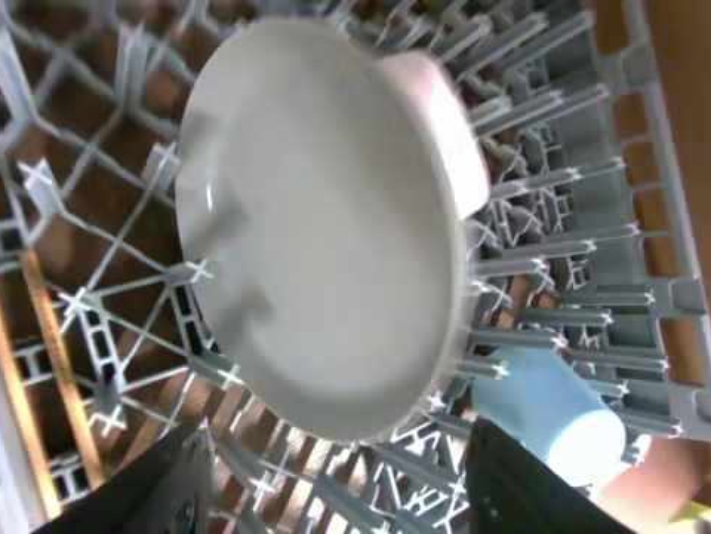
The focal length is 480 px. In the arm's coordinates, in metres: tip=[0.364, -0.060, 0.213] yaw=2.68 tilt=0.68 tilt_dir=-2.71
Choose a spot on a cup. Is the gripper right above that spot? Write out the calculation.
Cup: pixel (551, 423)
Spot straight below the gripper: (169, 351)
Gap right in the image ≈ 0.222 m
Gap up in the image ≈ -0.047 m
Image right, in the arm's axes = (cos(yaw), sin(yaw)) = (cos(2.68), sin(2.68)) = (-0.895, 0.445)
Image up, in the arm's axes = (-sin(yaw), cos(yaw)) = (-0.445, -0.895)
Move = gap right * image right + gap up * image up = 0.222 * (-0.895, 0.445) + (-0.047) * (-0.445, -0.895) = (-0.178, 0.141) m
New position = tip + move = (0.364, -0.060) + (-0.178, 0.141) = (0.186, 0.081) m
Distance to move = sqrt((-0.178)^2 + 0.141^2) = 0.227 m
Lined up (within 0.02 m)? 0.227 >= 0.02, so no
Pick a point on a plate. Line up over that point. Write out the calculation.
Plate: pixel (323, 223)
Spot straight below the gripper: (169, 351)
Gap right in the image ≈ 0.054 m
Gap up in the image ≈ 0.066 m
Image right, in the arm's axes = (cos(yaw), sin(yaw)) = (cos(2.68), sin(2.68)) = (-0.895, 0.445)
Image up, in the arm's axes = (-sin(yaw), cos(yaw)) = (-0.445, -0.895)
Move = gap right * image right + gap up * image up = 0.054 * (-0.895, 0.445) + 0.066 * (-0.445, -0.895) = (-0.078, -0.035) m
New position = tip + move = (0.364, -0.060) + (-0.078, -0.035) = (0.286, -0.095) m
Distance to move = sqrt((-0.078)^2 + (-0.035)^2) = 0.085 m
Lined up already (within 0.02 m)? 0.085 >= 0.02, so no
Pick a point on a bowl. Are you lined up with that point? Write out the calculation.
Bowl: pixel (446, 120)
Spot straight below the gripper: (169, 351)
Gap right in the image ≈ 0.117 m
Gap up in the image ≈ 0.123 m
Image right, in the arm's axes = (cos(yaw), sin(yaw)) = (cos(2.68), sin(2.68)) = (-0.895, 0.445)
Image up, in the arm's axes = (-sin(yaw), cos(yaw)) = (-0.445, -0.895)
Move = gap right * image right + gap up * image up = 0.117 * (-0.895, 0.445) + 0.123 * (-0.445, -0.895) = (-0.159, -0.058) m
New position = tip + move = (0.364, -0.060) + (-0.159, -0.058) = (0.205, -0.118) m
Distance to move = sqrt((-0.159)^2 + (-0.058)^2) = 0.169 m
Lined up (within 0.02 m)? 0.169 >= 0.02, so no
